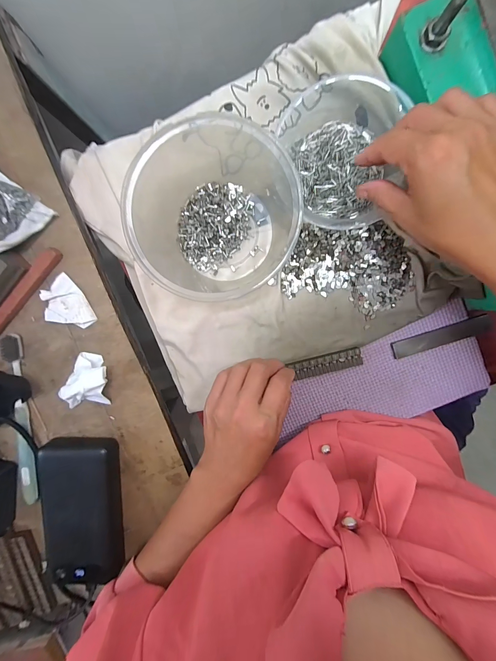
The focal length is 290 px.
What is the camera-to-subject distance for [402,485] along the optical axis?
0.739 feet

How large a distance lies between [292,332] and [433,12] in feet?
0.912

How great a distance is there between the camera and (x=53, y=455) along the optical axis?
0.942ft

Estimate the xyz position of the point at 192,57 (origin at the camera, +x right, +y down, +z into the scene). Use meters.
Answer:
(-0.088, -0.428, 0.450)

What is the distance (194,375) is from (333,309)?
0.167 m

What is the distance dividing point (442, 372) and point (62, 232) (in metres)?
0.417

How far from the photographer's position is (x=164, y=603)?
0.210 meters

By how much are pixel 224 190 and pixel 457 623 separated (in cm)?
35.8

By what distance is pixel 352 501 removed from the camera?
0.733ft

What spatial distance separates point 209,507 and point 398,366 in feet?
0.780

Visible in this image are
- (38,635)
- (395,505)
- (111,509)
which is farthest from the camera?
(38,635)

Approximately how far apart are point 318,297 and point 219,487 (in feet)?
0.680

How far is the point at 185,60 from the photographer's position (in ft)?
1.473

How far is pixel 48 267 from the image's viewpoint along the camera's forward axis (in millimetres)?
273

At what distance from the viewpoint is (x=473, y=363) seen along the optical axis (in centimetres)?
30.7

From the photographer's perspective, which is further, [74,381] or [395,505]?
[74,381]

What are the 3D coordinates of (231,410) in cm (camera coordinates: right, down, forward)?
(-1.4, 6.9, 24.9)

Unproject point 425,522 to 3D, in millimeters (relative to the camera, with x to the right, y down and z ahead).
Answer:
(126, 137, 205)

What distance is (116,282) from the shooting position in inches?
13.48

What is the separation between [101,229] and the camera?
0.304 meters

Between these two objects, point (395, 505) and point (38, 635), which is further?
point (38, 635)

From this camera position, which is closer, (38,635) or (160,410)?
(160,410)

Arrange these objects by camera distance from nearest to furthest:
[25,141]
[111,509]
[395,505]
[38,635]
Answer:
1. [395,505]
2. [25,141]
3. [111,509]
4. [38,635]
